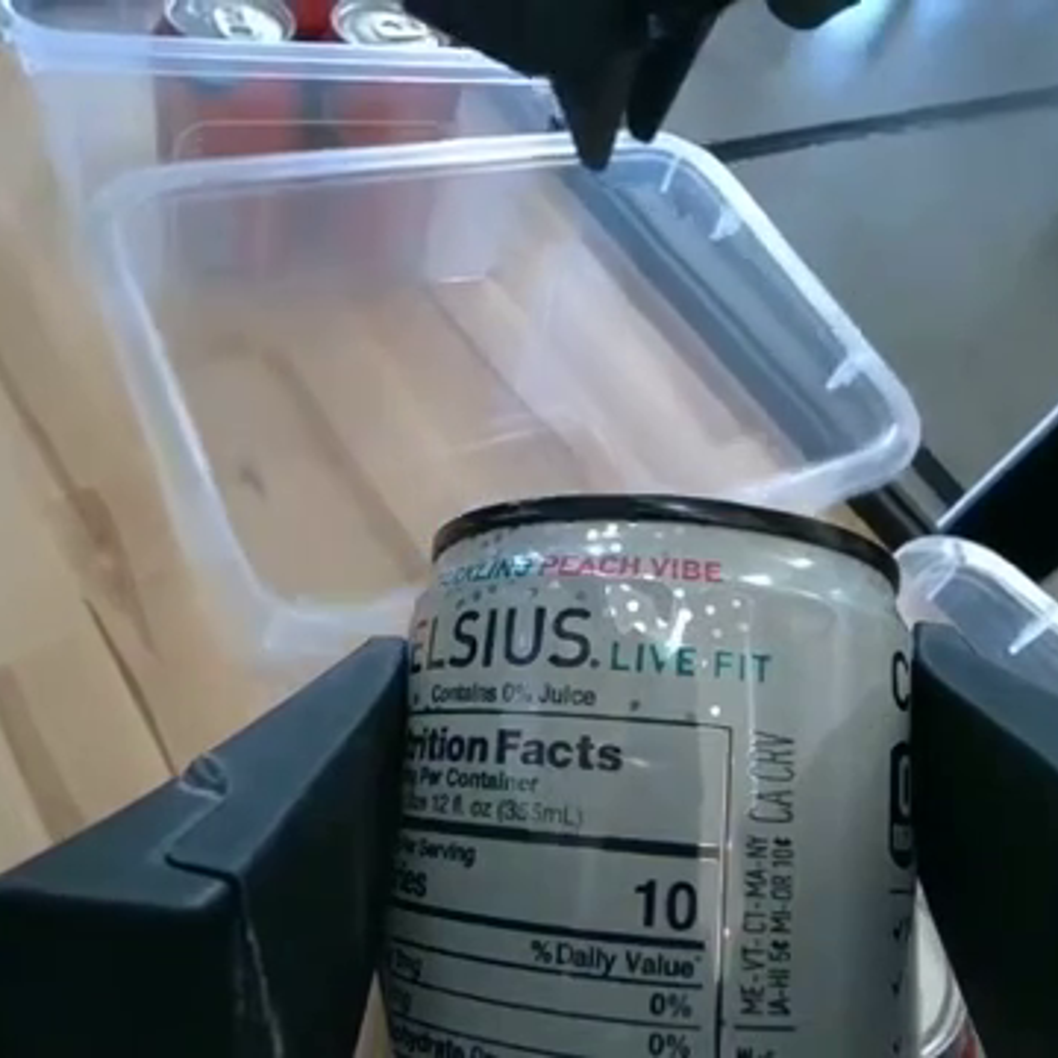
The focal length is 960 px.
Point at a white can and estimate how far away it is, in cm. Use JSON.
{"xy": [653, 894], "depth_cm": 7.9}
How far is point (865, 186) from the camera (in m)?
2.396
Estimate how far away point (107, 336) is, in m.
0.453
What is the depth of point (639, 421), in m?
0.517
